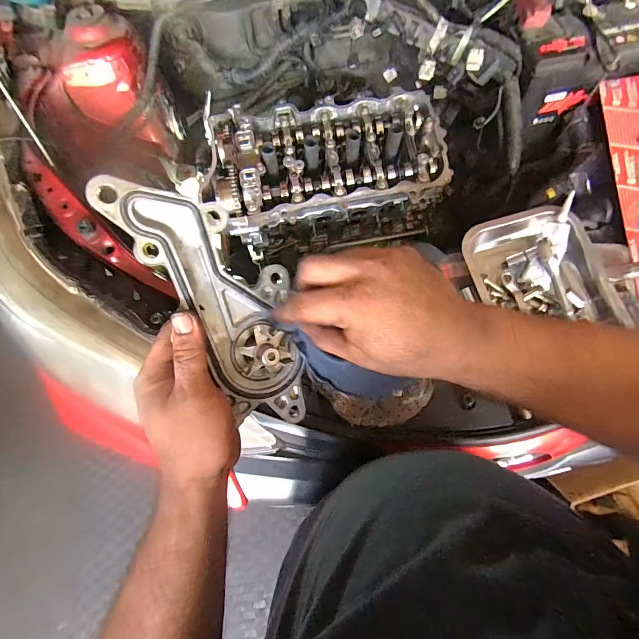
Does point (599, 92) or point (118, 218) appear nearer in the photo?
point (118, 218)

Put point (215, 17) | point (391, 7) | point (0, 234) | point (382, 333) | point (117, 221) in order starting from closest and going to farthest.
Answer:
point (382, 333) < point (117, 221) < point (0, 234) < point (391, 7) < point (215, 17)

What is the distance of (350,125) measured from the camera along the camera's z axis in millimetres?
750

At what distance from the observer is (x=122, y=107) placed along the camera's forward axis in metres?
0.789

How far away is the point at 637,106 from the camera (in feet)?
2.273

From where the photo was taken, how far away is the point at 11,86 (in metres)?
0.656

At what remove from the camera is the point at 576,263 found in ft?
1.896

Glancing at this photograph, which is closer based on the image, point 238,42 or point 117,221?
point 117,221

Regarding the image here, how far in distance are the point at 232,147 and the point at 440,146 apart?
0.399 meters

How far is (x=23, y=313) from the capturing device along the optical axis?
1.825 feet

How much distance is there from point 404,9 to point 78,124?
675 millimetres

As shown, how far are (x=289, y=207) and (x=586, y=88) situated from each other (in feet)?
2.050

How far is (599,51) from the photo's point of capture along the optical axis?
26.14 inches

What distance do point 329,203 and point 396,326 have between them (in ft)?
1.809

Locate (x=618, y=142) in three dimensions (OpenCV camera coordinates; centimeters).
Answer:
(53.9, -32.0, 68.1)

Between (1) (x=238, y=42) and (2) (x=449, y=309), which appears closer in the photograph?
(2) (x=449, y=309)

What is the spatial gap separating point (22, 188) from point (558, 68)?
3.078ft

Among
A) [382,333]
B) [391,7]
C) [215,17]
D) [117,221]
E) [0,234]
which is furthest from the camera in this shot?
[215,17]

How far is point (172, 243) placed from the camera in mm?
264

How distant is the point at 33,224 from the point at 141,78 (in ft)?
1.315

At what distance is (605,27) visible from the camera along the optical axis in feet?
2.229

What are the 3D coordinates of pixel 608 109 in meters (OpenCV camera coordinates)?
(0.534, -0.387, 0.697)

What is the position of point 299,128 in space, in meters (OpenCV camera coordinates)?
(-0.039, -0.378, 0.749)
